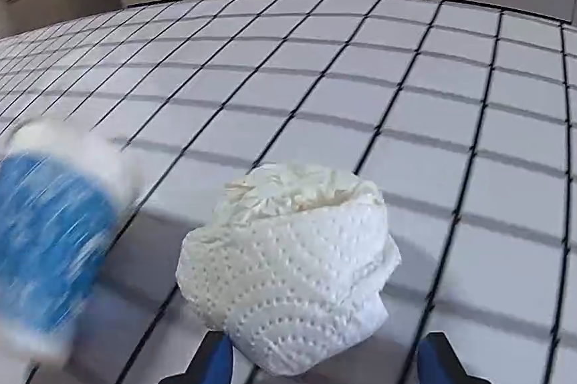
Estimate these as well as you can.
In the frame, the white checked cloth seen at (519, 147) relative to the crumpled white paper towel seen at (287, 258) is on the right.
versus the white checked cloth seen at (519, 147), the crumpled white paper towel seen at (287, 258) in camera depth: closer
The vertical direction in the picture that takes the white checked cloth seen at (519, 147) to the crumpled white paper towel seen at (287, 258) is down.
